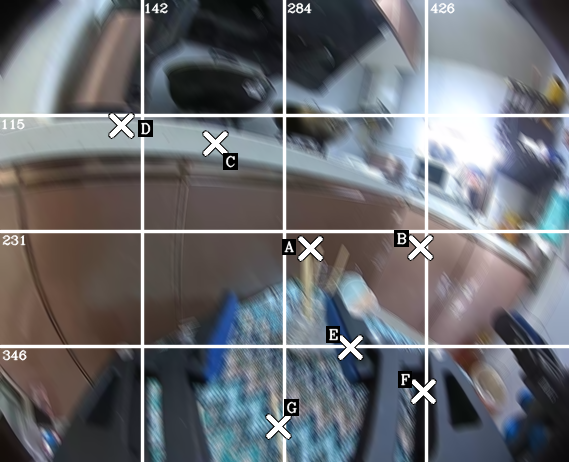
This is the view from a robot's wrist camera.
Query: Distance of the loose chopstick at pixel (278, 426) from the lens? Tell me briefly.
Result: 8.7 inches or so.
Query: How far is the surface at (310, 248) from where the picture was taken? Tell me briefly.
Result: Approximately 23.1 inches.
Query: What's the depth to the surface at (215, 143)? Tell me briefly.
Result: Somewhere near 11.1 inches.
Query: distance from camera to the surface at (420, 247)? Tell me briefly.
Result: Somewhere near 41.1 inches.
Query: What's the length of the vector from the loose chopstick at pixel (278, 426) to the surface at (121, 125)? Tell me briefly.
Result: 17.5 inches or so.
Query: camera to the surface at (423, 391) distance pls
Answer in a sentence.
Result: The surface at (423, 391) sits about 2.1 inches away.
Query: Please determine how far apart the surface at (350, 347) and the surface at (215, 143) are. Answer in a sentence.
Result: I get 11.8 inches.
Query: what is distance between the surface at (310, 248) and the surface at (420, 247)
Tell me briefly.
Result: 32.8 inches or so.
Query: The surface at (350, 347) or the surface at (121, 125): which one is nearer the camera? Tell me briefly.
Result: Closer: the surface at (350, 347)
